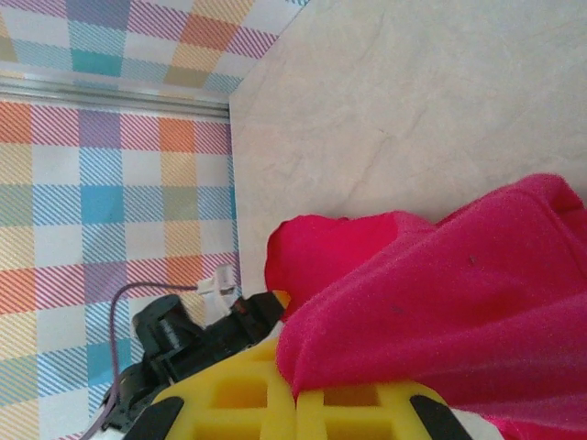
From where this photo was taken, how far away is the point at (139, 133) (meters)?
0.867 meters.
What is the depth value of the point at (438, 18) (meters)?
0.363 meters.
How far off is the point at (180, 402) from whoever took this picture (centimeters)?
6.2 centimeters.
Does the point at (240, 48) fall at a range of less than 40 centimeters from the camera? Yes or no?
No.
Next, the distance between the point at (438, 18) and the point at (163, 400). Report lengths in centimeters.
42.0 centimeters.
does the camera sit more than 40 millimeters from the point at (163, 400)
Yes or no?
Yes.
